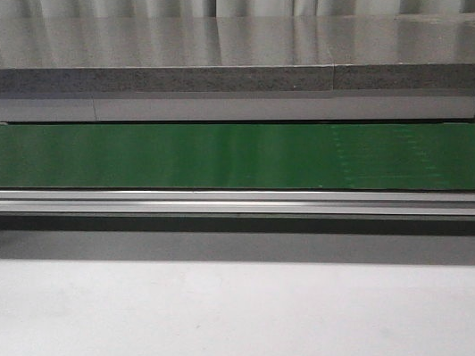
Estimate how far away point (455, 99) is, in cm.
67.3
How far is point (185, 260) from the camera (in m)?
0.381
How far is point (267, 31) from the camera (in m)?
1.237
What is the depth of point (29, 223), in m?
0.438
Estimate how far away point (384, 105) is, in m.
0.678
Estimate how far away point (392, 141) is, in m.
0.439
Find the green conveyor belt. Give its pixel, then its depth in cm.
(436, 156), 40.4 cm
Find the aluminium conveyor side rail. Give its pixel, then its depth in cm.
(204, 202), 36.7 cm
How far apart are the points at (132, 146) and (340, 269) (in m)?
0.232
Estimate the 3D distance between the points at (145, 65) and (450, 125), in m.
0.434
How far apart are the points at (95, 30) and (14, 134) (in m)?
0.969
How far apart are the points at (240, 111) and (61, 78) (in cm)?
27.5
